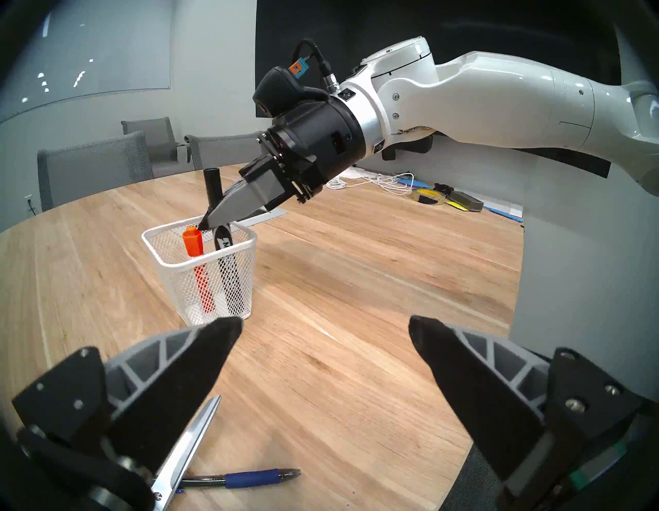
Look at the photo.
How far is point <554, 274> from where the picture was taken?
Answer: 92.4 cm
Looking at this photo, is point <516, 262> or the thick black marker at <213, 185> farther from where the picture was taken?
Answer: point <516, 262>
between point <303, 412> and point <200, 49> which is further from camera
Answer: point <200, 49>
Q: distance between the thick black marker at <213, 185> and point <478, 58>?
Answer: 27.9 cm
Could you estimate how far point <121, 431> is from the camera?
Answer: 4.3 cm
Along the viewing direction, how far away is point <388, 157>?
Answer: 112.7 cm
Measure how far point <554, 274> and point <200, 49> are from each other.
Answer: 269.5 cm
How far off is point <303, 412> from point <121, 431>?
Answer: 19.6 cm
